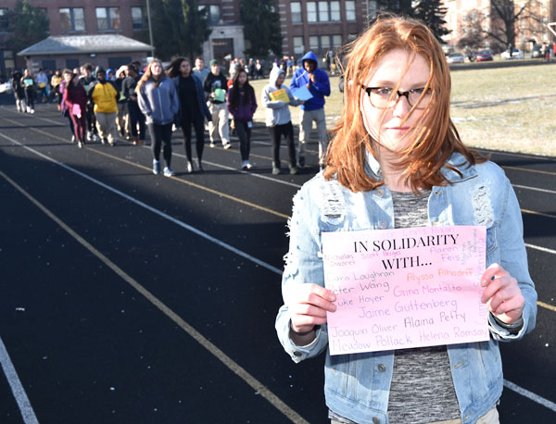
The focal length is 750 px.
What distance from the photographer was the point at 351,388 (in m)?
2.12

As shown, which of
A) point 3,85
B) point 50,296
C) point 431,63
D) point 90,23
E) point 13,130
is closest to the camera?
point 431,63

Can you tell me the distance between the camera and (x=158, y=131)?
13.5 m

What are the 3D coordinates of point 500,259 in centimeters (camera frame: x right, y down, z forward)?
(62, 13, 207)

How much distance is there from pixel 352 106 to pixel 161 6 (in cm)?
7276

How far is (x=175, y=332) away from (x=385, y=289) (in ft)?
14.2

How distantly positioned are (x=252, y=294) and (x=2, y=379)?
2.41 m

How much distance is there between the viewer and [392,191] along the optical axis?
6.93 ft

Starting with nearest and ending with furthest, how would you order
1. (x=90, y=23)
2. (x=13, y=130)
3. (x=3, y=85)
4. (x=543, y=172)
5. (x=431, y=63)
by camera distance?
(x=431, y=63) < (x=543, y=172) < (x=13, y=130) < (x=3, y=85) < (x=90, y=23)

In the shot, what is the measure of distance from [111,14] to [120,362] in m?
73.3

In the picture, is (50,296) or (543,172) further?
(543,172)

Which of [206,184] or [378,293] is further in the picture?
[206,184]

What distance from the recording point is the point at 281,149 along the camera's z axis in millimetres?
17891

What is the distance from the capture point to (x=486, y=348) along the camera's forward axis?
2.12 m

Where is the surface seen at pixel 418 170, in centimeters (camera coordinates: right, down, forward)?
(38, -11, 204)

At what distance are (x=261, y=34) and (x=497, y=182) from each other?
241 feet

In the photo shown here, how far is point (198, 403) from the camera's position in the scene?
486 centimetres

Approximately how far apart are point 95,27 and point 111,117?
57401 mm

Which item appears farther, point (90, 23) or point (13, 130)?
point (90, 23)

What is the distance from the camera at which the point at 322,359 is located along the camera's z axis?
5.57 metres

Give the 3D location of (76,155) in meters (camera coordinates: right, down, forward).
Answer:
(-4.98, -1.39, 18.42)

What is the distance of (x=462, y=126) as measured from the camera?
20.2 m

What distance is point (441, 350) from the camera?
81.7 inches
